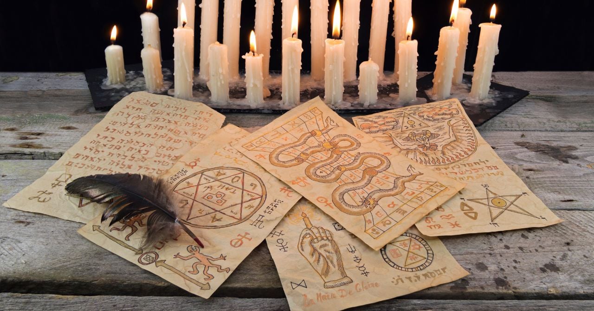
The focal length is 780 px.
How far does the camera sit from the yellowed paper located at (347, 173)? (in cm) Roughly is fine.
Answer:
It's roughly 106 cm from the lens.
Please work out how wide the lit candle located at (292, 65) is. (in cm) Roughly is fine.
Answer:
I'd estimate 3 cm.
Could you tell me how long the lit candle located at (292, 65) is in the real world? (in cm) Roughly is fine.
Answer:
I make the lit candle located at (292, 65) about 16 cm.
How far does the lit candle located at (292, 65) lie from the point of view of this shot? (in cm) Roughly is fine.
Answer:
About 123 cm.
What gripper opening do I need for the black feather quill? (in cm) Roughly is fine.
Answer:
Around 6 cm across.
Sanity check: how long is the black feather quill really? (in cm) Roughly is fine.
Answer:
around 18 cm
